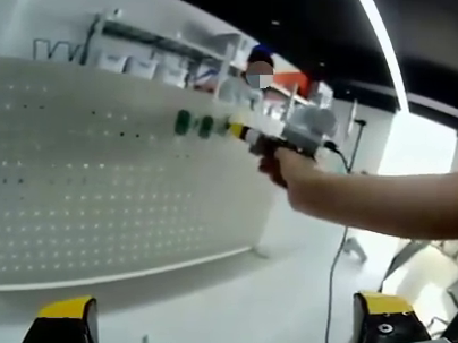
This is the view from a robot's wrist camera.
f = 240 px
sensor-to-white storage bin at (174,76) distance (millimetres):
2254
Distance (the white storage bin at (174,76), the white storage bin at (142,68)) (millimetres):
366
